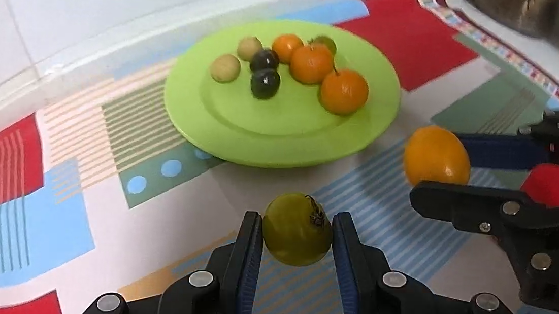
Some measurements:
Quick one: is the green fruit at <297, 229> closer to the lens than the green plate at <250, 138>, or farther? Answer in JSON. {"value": "closer"}
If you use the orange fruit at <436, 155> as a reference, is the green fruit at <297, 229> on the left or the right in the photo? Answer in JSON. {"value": "left"}
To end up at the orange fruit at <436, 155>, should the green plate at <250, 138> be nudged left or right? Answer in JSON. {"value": "right"}
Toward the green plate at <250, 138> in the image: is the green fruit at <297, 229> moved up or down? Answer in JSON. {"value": "up"}
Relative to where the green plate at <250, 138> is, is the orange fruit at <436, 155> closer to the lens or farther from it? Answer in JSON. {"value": "closer"}
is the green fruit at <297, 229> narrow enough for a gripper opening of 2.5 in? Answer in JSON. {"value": true}
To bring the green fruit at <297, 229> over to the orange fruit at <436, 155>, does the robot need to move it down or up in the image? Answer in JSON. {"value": "up"}
